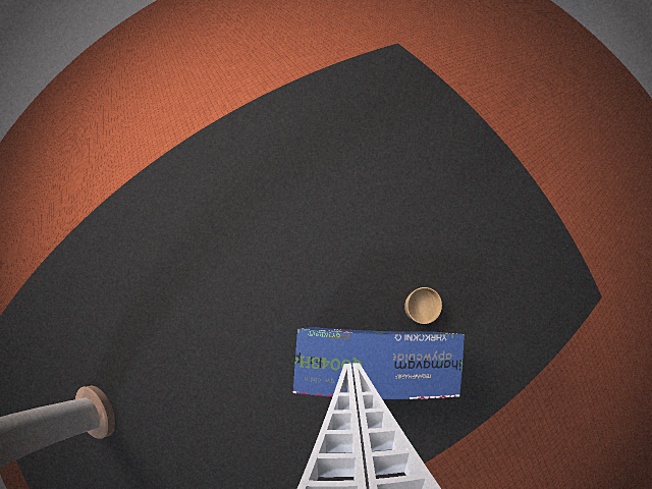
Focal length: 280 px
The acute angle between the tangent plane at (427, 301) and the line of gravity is 90°.
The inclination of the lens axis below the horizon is 74°.
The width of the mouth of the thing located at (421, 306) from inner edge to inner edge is 4 cm.
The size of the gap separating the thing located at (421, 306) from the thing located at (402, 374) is 1 cm.
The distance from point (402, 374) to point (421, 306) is 11 cm.
